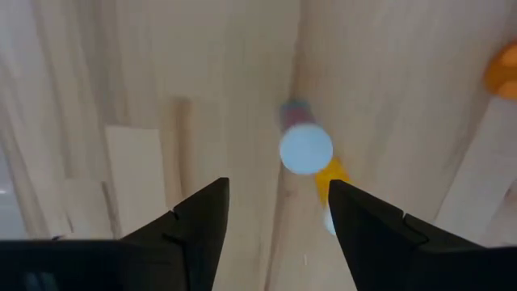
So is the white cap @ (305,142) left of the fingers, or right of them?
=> right
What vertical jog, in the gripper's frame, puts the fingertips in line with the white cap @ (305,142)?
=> up 1.5 centimeters
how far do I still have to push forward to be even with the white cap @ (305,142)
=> about 2.1 centimeters
